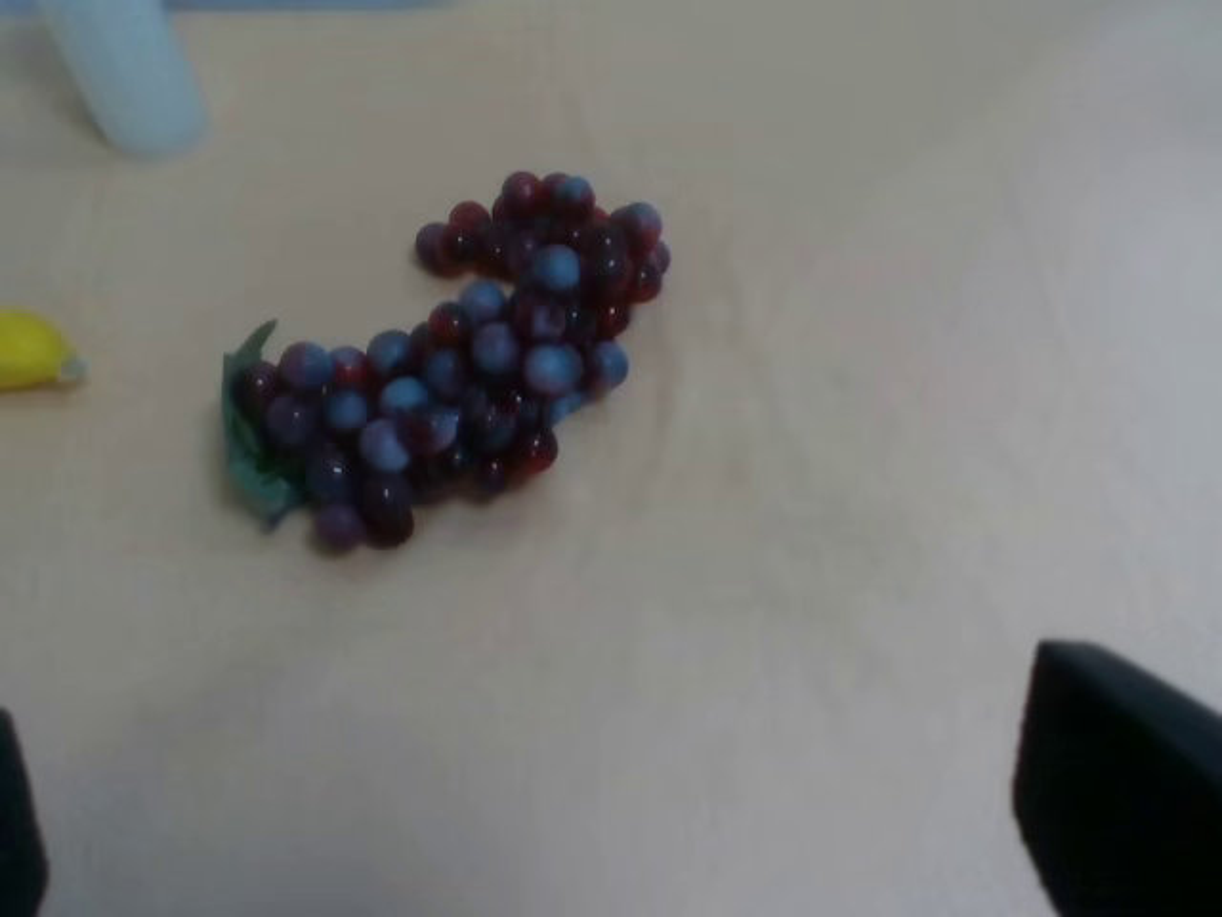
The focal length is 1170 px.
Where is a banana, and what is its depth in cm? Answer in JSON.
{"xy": [29, 354], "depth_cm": 46.3}
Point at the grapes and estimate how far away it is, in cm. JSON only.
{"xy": [449, 392], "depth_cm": 41.3}
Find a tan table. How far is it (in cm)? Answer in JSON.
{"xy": [879, 438], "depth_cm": 44.5}
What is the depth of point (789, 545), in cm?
42.0
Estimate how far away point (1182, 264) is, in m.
0.485
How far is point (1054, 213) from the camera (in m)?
0.506
